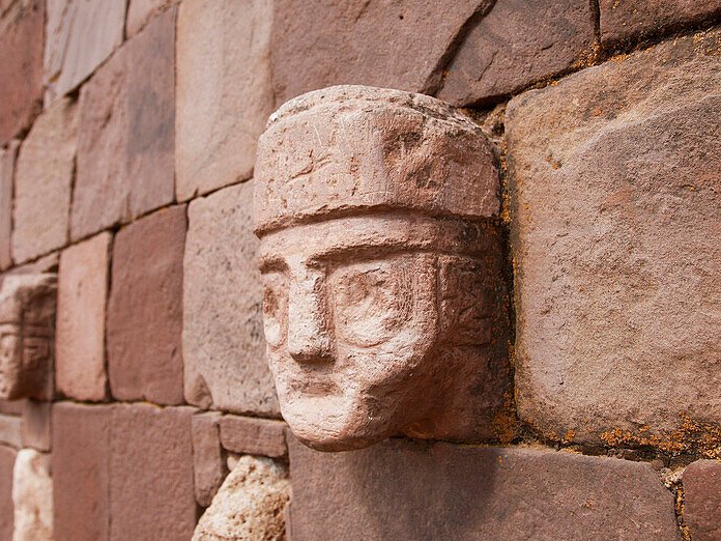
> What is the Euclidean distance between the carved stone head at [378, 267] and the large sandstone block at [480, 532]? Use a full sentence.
A straight line from the carved stone head at [378, 267] to the large sandstone block at [480, 532] would be 25.1 cm long.
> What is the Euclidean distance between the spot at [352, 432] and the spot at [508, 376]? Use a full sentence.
A straight line from the spot at [352, 432] to the spot at [508, 376] would be 15.5 cm long.
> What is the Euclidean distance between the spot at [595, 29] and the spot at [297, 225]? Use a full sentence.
A straight line from the spot at [595, 29] to the spot at [297, 225] would be 29.1 cm long.
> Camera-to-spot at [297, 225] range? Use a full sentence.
The distance between the lens and the spot at [297, 225] is 64.8 cm.
